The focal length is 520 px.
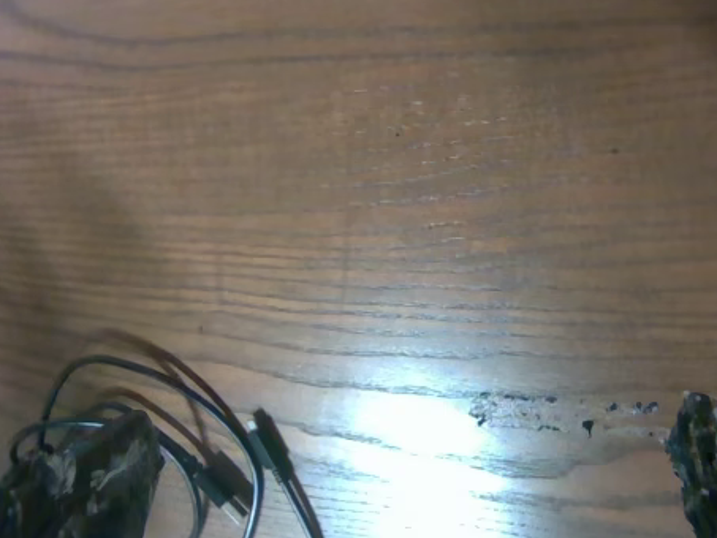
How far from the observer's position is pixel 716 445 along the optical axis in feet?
0.254

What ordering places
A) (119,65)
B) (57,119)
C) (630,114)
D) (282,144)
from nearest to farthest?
(630,114) < (282,144) < (119,65) < (57,119)

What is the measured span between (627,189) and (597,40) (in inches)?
2.23

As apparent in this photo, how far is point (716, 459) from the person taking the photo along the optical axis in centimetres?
7.7

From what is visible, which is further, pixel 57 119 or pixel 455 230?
pixel 57 119

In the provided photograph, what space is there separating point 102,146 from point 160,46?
0.062m

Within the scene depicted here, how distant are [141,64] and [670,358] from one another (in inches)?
10.78

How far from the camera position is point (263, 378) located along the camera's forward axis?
0.866 ft

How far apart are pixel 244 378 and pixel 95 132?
150mm

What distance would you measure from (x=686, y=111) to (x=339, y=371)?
180 mm

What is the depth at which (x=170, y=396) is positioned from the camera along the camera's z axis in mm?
288

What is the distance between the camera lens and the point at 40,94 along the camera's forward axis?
286mm

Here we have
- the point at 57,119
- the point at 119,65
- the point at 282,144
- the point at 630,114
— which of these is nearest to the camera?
the point at 630,114

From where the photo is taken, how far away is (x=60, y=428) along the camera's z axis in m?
0.321

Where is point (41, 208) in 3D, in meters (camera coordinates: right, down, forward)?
(-0.176, -0.034, 0.299)

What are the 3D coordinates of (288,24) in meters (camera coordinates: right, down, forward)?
(-0.030, -0.107, 0.228)

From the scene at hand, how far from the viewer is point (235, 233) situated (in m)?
0.256

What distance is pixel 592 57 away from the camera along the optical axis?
185 millimetres

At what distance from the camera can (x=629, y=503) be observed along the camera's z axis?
206mm

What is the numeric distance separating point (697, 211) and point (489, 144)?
0.082 metres

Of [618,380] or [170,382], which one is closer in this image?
[618,380]

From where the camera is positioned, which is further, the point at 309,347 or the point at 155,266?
the point at 155,266

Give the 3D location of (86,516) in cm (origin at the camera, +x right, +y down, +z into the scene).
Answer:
(-4.0, 3.6, 7.9)
